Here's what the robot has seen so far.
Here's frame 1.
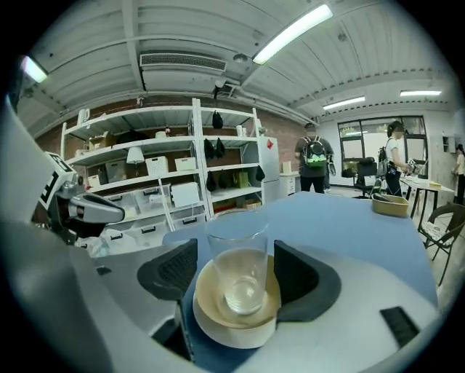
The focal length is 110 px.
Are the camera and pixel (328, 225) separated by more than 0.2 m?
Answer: yes
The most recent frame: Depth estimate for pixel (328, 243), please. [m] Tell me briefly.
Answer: Around 0.209 m.
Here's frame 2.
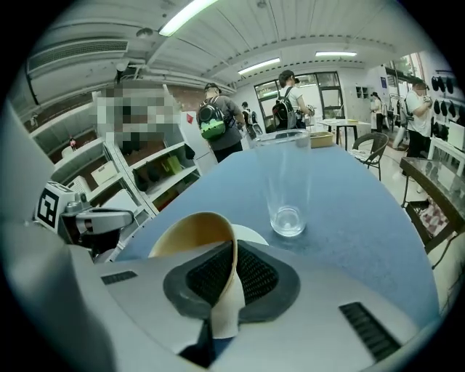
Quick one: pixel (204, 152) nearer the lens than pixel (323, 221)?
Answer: no
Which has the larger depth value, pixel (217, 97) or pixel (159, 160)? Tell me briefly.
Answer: That's pixel (159, 160).
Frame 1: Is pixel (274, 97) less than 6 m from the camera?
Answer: yes
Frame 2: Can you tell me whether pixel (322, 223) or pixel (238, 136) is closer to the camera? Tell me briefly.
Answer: Pixel (322, 223) is in front.
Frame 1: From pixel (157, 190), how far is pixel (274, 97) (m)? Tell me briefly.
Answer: Close to 3.487 m.
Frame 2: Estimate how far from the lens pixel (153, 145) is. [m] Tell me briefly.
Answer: Roughly 1.609 m from the viewpoint.
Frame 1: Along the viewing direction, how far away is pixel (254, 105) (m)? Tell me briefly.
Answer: It's 2.296 m away.
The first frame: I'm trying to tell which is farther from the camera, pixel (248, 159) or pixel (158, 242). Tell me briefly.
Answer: Probably pixel (248, 159).
